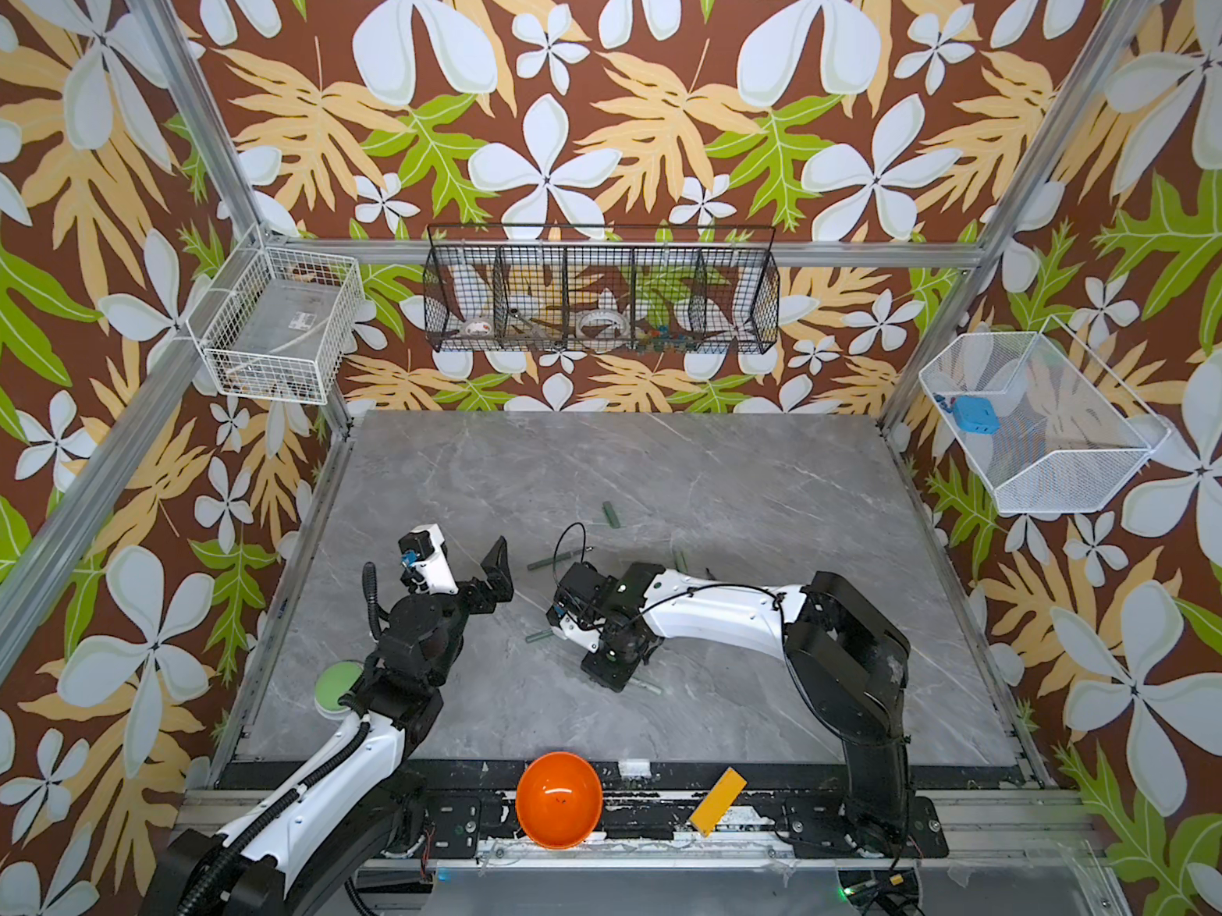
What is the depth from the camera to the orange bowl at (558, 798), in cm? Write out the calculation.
Edge pixels: (526, 765), (591, 831)
Actual span ≈ 11.4 cm
Span in the image = √((591 - 526)² + (831 - 765)²) = 93 px
Focal length ≈ 570 px
Depth = focal length · actual span / span in the image = 570 · 11.4 / 93 = 69.9 cm
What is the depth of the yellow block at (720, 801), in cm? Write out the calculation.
Edge pixels: (698, 827), (741, 775)
Actual span ≈ 8.9 cm
Span in the image = √((741 - 698)² + (827 - 775)²) = 67 px
Depth = focal length · actual span / span in the image = 570 · 8.9 / 67 = 75.7 cm
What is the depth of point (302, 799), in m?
0.486
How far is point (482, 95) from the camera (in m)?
0.787
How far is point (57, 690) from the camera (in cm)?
58.2
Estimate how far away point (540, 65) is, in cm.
75.6
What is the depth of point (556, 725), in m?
0.844
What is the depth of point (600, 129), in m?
0.821
